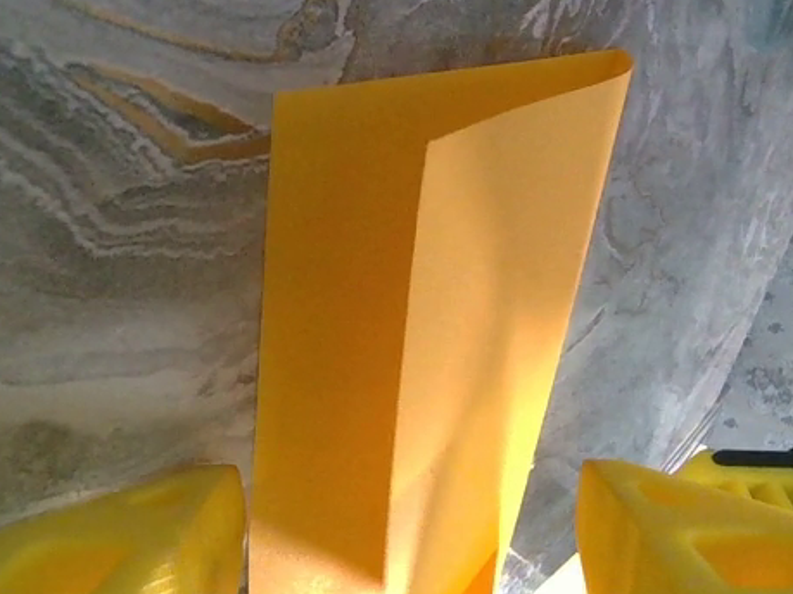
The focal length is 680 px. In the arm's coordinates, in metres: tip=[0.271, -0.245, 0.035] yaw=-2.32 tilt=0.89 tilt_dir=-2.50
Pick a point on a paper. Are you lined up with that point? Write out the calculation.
Paper: pixel (360, 449)
Going straight down, the gripper lands at: (342, 453)
Error right in the image ≈ 0.003 m
Error up in the image ≈ -0.002 m
Image right, in the arm's axes = (cos(yaw), sin(yaw)) = (cos(-2.32), sin(-2.32)) = (-0.681, -0.732)
Image up, in the arm's axes = (-sin(yaw), cos(yaw)) = (0.732, -0.681)
Move = error right * image right + error up * image up = 0.003 * (-0.681, -0.732) + (-0.002) * (0.732, -0.681) = (-0.004, -0.001) m
New position = tip + move = (0.271, -0.245) + (-0.004, -0.001) = (0.267, -0.246) m
Distance to move = sqrt((-0.004)^2 + (-0.001)^2) = 0.004 m
Lined up (within 0.02 m)? 0.004 < 0.02, so yes
